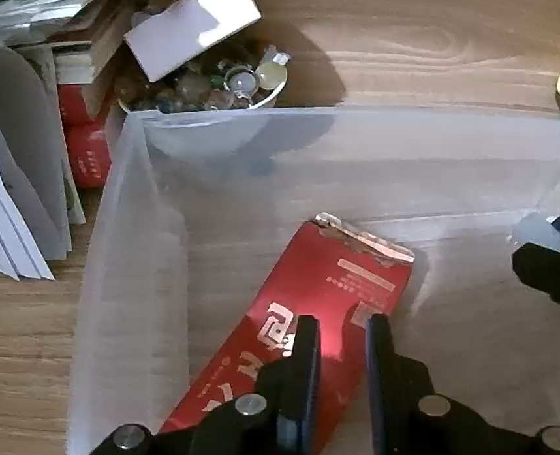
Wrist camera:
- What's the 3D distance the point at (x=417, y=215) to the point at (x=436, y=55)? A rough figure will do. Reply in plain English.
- Around 16 cm, point to point.
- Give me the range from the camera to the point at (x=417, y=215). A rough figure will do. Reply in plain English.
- Around 23 cm.
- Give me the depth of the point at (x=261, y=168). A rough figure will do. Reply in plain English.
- It's 19 cm away.
